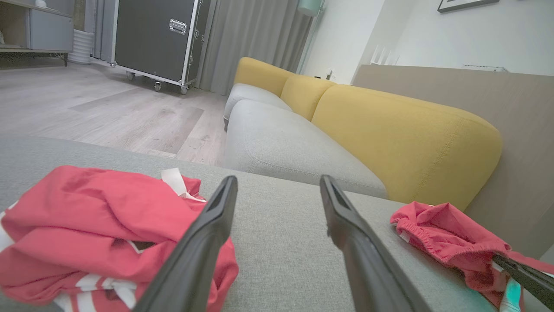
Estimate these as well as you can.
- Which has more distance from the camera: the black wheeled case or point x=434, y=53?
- The black wheeled case
